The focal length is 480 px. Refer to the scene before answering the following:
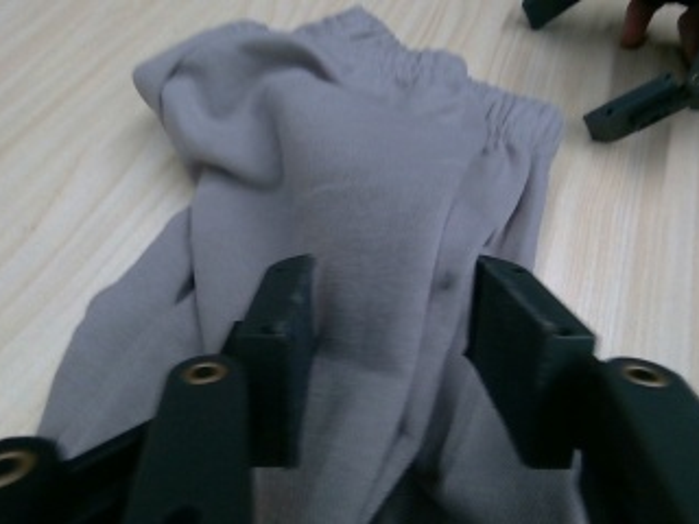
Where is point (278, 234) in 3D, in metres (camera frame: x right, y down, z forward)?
(-0.023, -0.009, 0.151)

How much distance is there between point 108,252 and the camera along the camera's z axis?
0.184 m

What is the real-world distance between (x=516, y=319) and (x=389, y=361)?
0.088 feet

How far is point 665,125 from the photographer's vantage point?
0.262 meters

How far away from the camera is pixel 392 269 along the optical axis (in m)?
0.098

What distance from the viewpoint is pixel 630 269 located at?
0.212m

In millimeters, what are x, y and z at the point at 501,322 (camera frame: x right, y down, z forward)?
(28, 11, 86)

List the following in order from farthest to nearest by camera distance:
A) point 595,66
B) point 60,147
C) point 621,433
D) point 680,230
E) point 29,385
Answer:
point 595,66 → point 680,230 → point 60,147 → point 29,385 → point 621,433

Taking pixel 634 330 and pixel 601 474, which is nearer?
pixel 601 474

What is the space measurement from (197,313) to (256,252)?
2.6 cm

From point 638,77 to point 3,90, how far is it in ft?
1.115

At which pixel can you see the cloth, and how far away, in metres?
(370, 219), 0.106 metres

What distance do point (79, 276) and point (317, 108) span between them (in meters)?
0.110

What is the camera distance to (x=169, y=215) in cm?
19.6

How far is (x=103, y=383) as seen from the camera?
0.409 feet

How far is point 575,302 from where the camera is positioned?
200 millimetres

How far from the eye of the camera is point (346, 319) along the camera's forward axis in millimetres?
99

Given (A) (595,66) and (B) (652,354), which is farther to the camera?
(A) (595,66)
